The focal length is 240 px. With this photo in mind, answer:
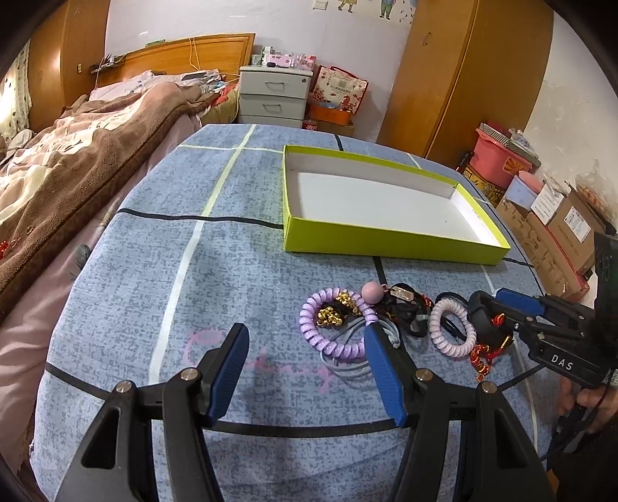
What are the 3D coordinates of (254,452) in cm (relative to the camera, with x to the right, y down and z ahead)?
(-2.6, 9.6, 9.2)

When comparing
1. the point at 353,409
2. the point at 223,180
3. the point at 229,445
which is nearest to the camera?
the point at 229,445

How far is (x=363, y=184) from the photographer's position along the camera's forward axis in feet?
0.94

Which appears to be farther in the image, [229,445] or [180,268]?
[180,268]

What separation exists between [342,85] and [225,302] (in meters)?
1.66

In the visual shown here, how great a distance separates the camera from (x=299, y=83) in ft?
3.29

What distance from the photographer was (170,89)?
59.9 cm

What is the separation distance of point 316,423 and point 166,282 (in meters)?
0.14

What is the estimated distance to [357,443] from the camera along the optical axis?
0.335 feet

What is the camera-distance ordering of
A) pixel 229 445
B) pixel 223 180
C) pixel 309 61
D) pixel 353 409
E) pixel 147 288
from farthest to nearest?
pixel 309 61 > pixel 223 180 > pixel 147 288 > pixel 353 409 > pixel 229 445

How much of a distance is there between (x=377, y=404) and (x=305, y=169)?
0.26 metres

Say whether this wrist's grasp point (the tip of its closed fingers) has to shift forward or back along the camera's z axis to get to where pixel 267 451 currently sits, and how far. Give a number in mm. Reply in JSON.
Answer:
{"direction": "back", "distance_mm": 36}

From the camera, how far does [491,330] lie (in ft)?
0.47

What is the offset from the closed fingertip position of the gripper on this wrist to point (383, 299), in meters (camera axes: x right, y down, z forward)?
(0.053, -0.012, 0.024)

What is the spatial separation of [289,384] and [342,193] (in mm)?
211

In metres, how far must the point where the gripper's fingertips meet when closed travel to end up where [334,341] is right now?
0.03

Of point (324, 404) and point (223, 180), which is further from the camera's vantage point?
point (223, 180)

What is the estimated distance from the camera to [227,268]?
171 millimetres

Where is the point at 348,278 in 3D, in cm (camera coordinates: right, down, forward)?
(3.3, 1.0, 18.3)

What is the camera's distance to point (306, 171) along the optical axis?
28.2cm

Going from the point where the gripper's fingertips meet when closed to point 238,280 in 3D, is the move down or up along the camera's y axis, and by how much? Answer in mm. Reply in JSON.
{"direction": "up", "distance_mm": 24}

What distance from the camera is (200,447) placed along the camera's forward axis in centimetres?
4.4

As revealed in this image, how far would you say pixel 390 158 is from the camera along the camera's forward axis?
375 millimetres

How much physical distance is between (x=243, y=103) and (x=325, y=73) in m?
0.60

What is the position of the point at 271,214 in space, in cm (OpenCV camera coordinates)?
(-3.2, -4.9, 21.8)

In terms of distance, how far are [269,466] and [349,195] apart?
10.31 inches

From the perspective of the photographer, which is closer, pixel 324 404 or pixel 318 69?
pixel 324 404
